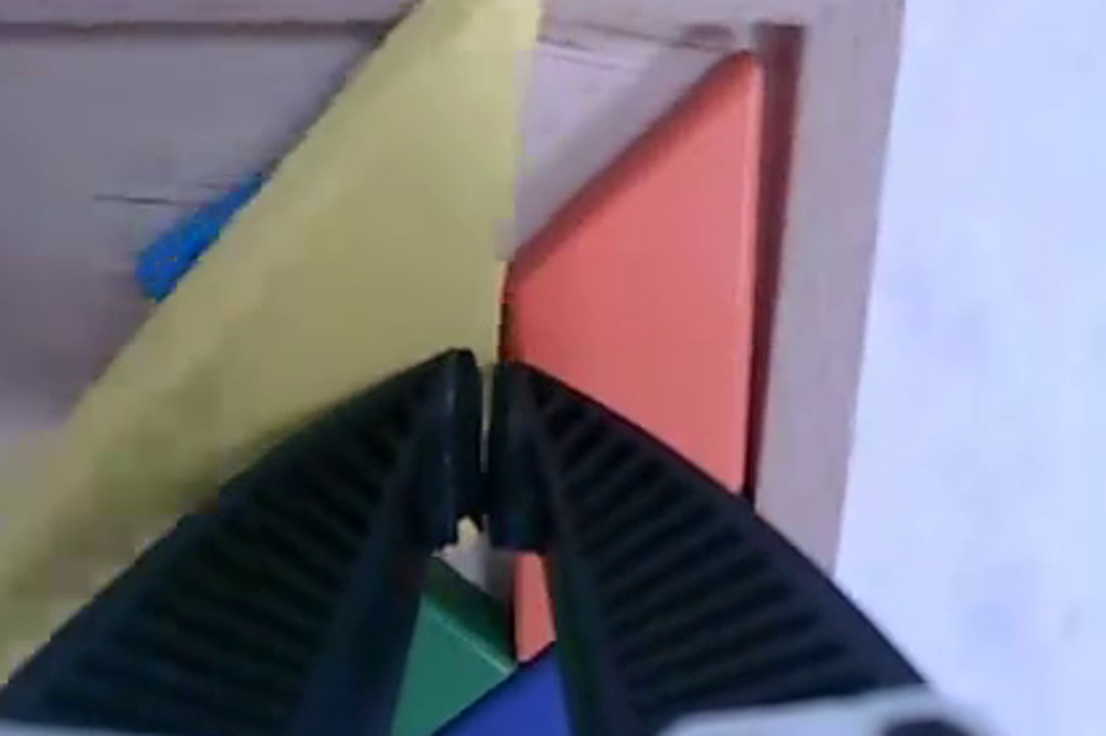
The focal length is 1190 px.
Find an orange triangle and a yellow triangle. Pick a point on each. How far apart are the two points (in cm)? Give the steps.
Orange triangle: at (629, 304), depth ≈ 12.3 cm
Yellow triangle: at (360, 270), depth ≈ 12.0 cm
Gap across the image ≈ 2.8 cm
Depth gap = 12.3 - 12.0 = 0.3 cm
Distance = sqrt(gap across the image^2 + depth gap^2) = sqrt(2.8^2 + 0.3^2) = 2.8 cm
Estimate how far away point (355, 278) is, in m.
0.120
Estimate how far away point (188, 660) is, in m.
0.085
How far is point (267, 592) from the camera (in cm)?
9.2
